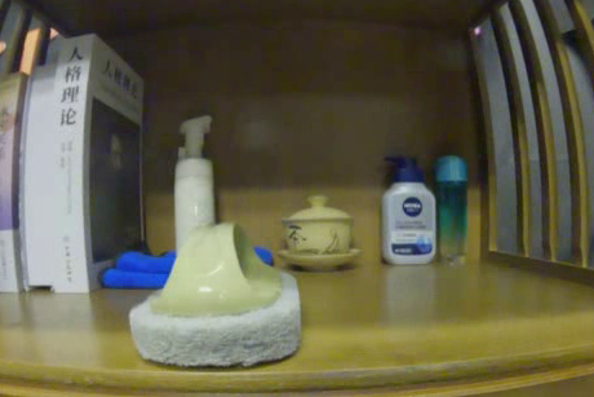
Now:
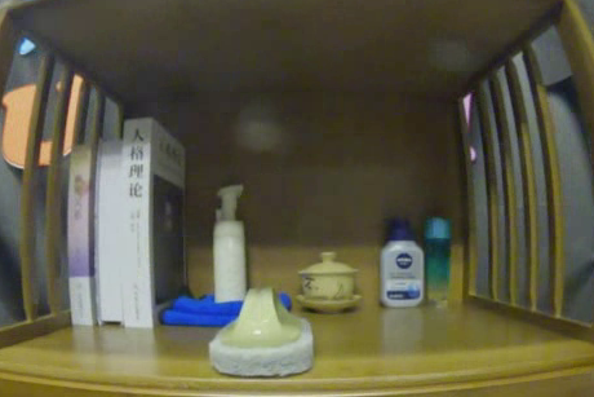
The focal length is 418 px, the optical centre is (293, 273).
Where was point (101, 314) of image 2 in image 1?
[28, 277]
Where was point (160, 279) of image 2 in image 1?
[102, 230]
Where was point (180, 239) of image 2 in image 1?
[134, 184]
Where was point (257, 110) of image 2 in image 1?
[231, 37]
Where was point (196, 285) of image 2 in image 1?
[156, 239]
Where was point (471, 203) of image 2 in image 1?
[490, 142]
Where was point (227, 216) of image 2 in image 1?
[192, 154]
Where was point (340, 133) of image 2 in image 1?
[330, 61]
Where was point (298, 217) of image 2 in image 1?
[282, 158]
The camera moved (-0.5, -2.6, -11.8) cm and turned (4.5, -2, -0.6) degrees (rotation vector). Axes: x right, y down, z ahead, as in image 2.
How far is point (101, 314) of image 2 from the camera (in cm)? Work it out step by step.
Same point in image 1: (28, 277)
Lens distortion: too large to triangulate
Depth by eye: about 44.8 cm
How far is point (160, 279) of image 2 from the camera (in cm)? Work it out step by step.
Same point in image 1: (102, 230)
Lens distortion: too large to triangulate
Depth by eye: about 48.2 cm
